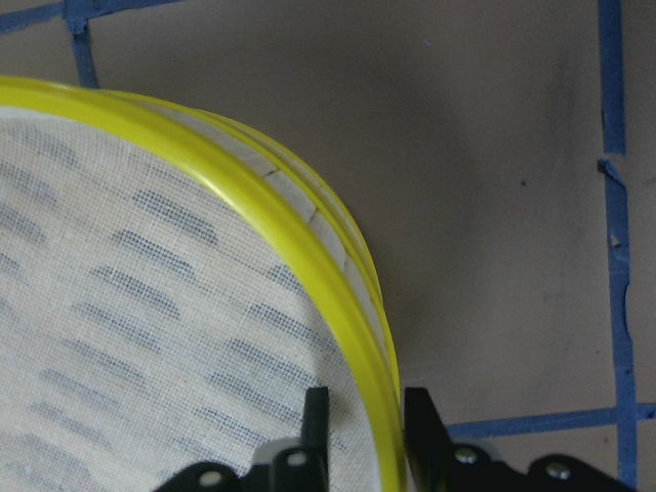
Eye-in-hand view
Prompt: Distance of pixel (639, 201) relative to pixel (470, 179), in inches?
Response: They're about 3.1 inches apart.

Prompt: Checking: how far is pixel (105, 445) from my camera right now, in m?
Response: That's 0.167 metres.

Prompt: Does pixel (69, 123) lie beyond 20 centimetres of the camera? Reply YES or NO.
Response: NO.

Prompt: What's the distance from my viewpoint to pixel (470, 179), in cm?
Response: The camera is 22.6 centimetres from pixel (470, 179).

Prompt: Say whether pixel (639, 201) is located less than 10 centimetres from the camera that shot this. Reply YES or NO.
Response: NO.

